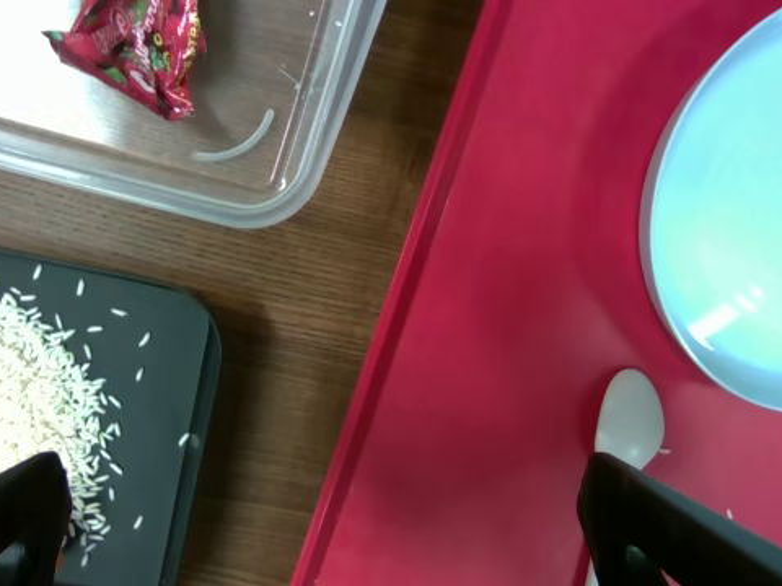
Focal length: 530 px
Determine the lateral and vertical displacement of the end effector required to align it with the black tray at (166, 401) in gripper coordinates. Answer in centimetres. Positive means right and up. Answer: -7.1, -7.4
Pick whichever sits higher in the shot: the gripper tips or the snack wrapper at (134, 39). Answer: the snack wrapper at (134, 39)
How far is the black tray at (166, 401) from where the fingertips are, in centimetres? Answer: 15.7
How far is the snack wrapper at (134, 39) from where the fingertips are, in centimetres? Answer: 16.2
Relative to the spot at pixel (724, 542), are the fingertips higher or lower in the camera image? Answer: higher
